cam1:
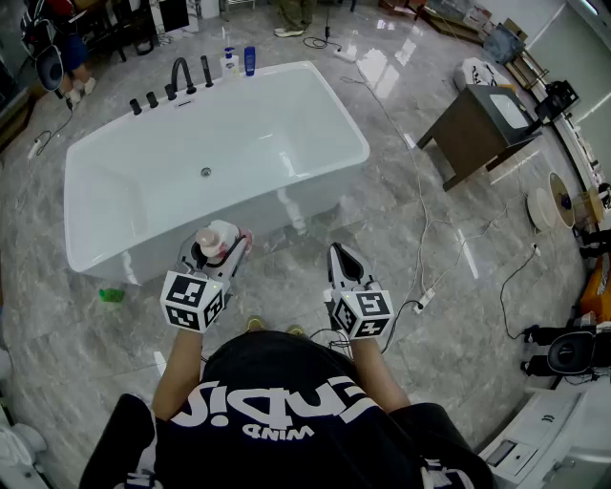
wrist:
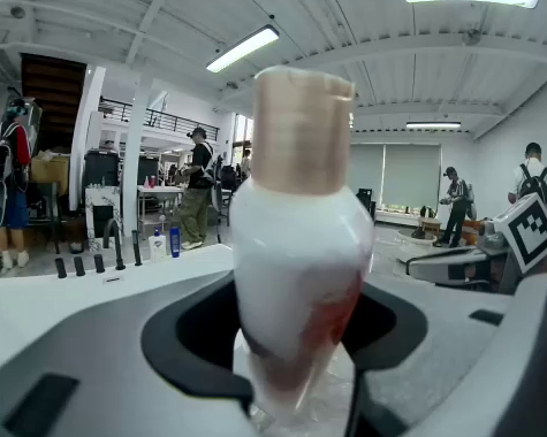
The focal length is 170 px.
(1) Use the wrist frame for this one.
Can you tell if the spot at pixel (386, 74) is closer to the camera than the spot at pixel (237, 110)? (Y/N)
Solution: Y
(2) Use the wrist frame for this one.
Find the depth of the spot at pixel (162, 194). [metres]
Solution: ~2.63m
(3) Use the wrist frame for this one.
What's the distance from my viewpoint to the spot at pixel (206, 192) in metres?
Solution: ~2.35m
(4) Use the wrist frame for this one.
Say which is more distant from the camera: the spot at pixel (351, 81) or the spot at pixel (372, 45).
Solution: the spot at pixel (351, 81)
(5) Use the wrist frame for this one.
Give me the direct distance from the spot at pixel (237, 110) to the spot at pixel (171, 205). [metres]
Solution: ~2.59m
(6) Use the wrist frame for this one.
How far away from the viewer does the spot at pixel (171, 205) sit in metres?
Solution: ~3.28m
